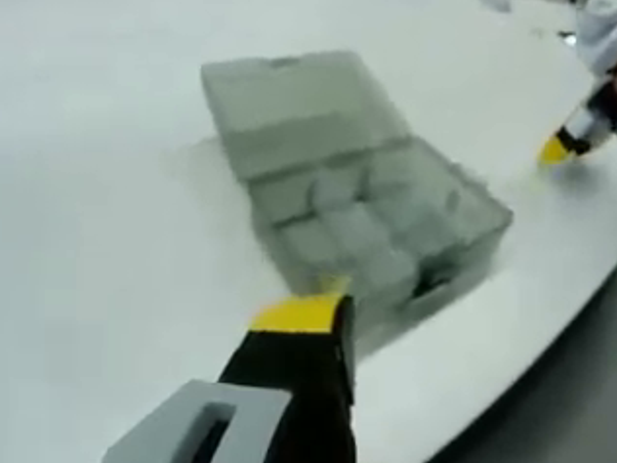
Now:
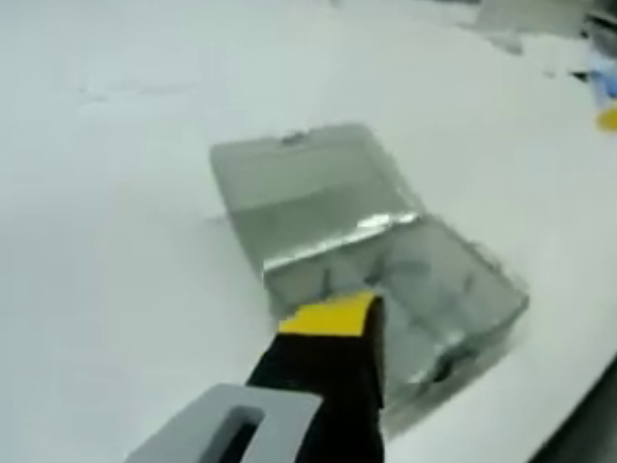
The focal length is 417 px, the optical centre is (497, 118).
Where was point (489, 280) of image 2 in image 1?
[472, 197]
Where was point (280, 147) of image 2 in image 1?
[269, 69]
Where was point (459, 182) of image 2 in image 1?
[445, 118]
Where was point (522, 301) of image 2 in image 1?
[506, 217]
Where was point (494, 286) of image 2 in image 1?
[478, 202]
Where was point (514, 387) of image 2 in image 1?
[497, 308]
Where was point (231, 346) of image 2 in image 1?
[212, 258]
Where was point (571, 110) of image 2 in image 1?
[557, 64]
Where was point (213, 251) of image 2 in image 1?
[200, 169]
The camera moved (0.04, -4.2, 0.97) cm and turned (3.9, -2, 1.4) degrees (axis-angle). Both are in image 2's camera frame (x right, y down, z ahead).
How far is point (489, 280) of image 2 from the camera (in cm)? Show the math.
Match in image 1: (472, 197)
Lens distortion: too large to triangulate
Depth by eye ≈ 31.0 cm
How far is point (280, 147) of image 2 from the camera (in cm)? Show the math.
Match in image 1: (269, 69)
Lens distortion: too large to triangulate
Depth by eye ≈ 32.0 cm
